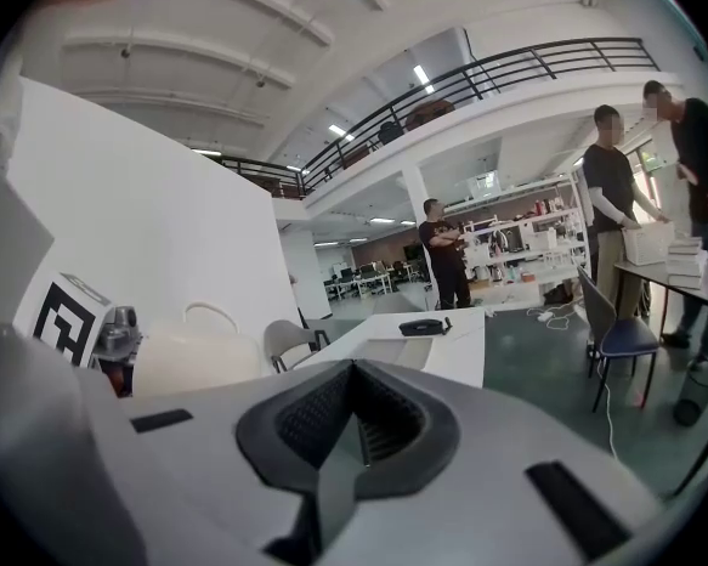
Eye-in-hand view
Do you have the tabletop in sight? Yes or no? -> yes
